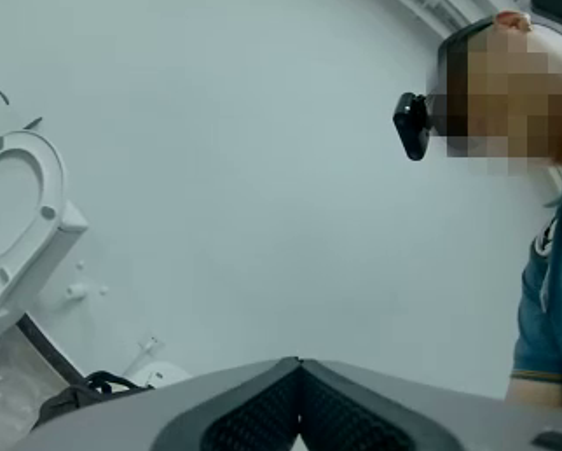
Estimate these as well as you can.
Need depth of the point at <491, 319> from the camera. about 43.9 inches
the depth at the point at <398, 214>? about 43.3 inches
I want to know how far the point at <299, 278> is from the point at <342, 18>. about 51.6 inches
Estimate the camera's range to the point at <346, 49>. about 44.5 inches
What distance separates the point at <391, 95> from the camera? about 45.0 inches
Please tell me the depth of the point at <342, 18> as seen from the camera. about 44.8 inches
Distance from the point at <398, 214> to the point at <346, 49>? about 32.9 inches
